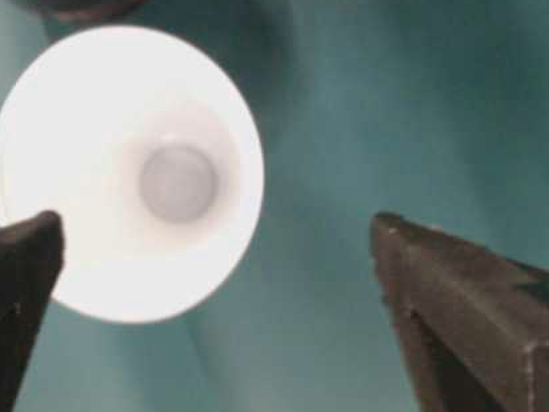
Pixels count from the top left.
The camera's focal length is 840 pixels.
Question: Camera-to-spot at pixel column 345, row 204 range?
Answer: The depth is 300 mm.

Question: How far off is the spot at pixel column 456, row 142 from whoever took this picture?
Answer: Roughly 298 mm from the viewpoint.

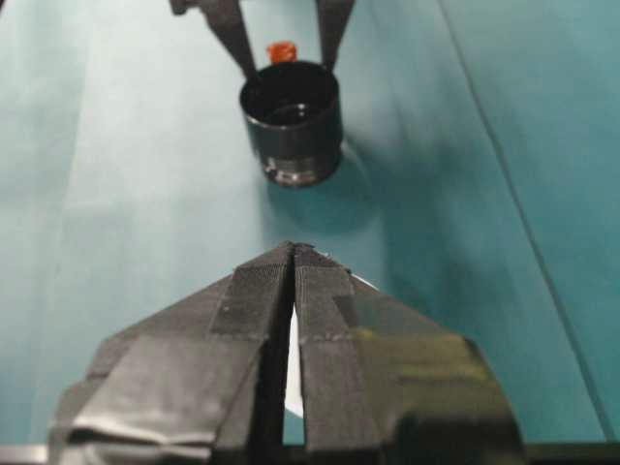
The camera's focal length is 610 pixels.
Question: Camera-to-spot at pixel column 232, row 226 range?
Answer: The depth is 447 mm.

Question: How far off is the spot at pixel column 433, row 193 from whoever took this picture?
Answer: Roughly 445 mm from the viewpoint.

